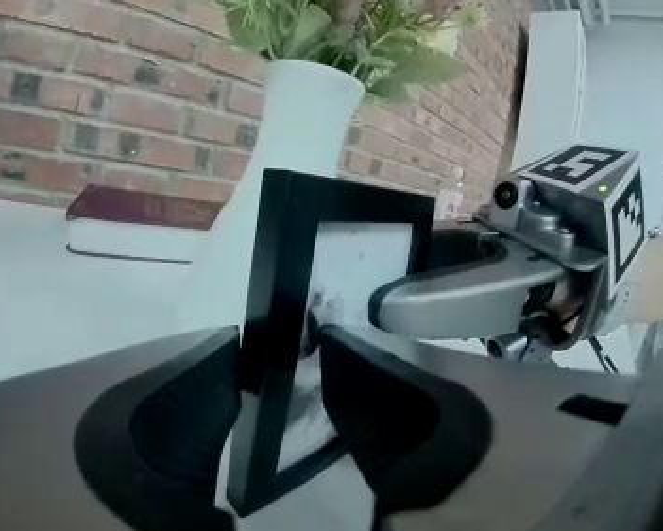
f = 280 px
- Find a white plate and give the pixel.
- Not in the image
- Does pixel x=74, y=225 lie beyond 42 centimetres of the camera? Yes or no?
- No
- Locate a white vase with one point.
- x=297, y=123
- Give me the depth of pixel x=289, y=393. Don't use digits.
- Eleven centimetres
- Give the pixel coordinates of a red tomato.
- Not found
